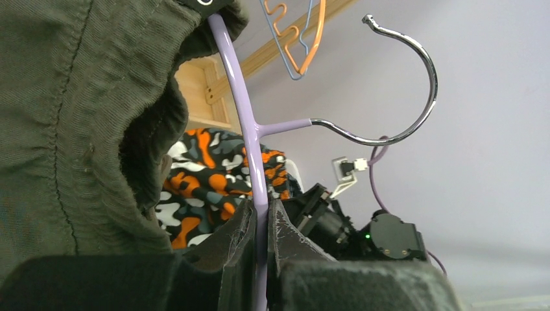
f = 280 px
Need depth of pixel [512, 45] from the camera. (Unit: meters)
0.658 meters
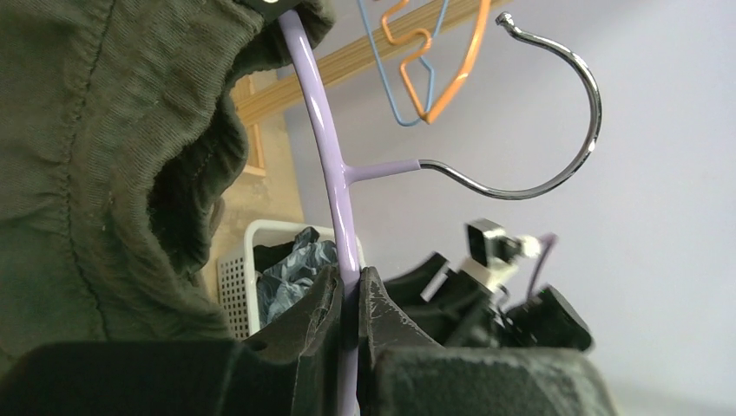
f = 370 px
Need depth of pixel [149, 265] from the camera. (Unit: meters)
0.117 meters
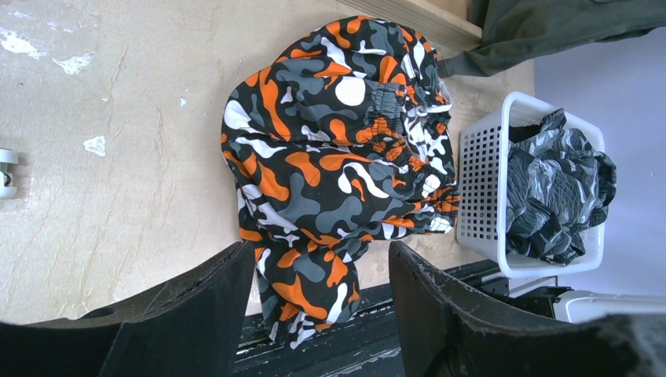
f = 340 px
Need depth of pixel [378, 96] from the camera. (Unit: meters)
0.323 meters
